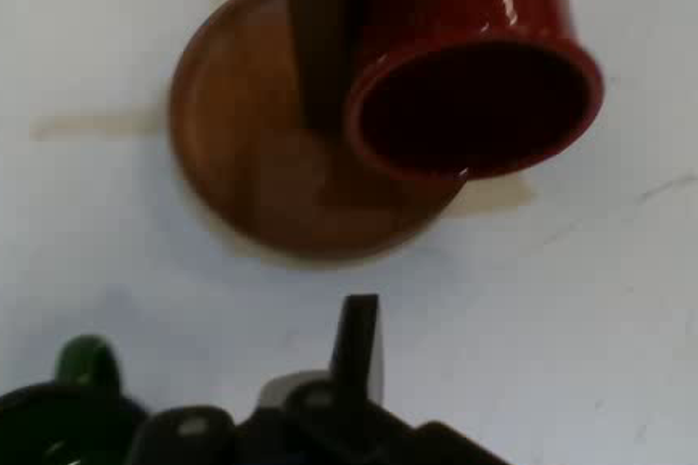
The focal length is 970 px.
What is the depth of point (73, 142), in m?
0.460
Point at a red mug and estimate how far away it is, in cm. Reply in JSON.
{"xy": [476, 82], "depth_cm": 41.8}
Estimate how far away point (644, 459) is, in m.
0.401
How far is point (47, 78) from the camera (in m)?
0.474
